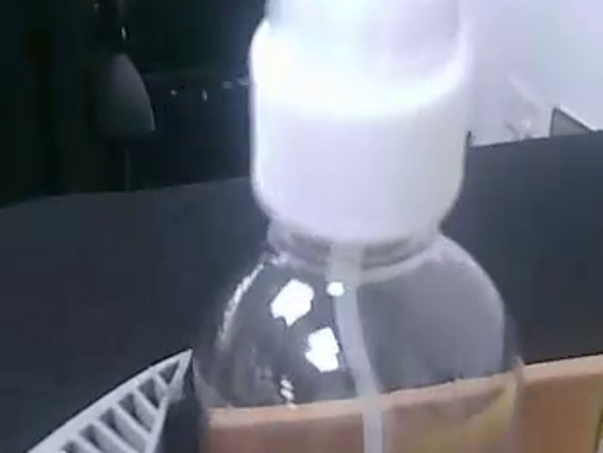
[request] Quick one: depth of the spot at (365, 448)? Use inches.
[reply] I'd say 4.3 in.
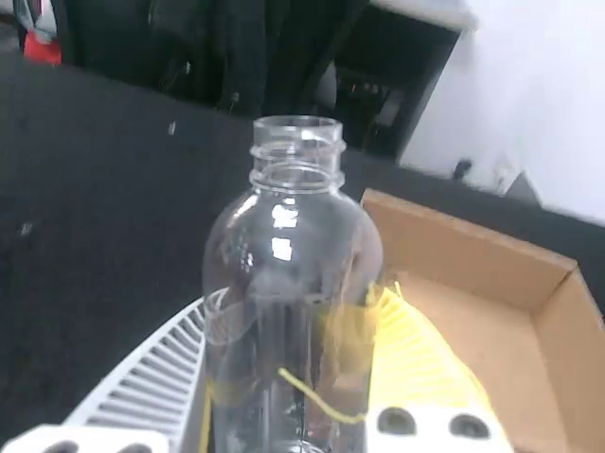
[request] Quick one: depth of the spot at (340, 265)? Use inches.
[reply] I'd say 3.5 in.
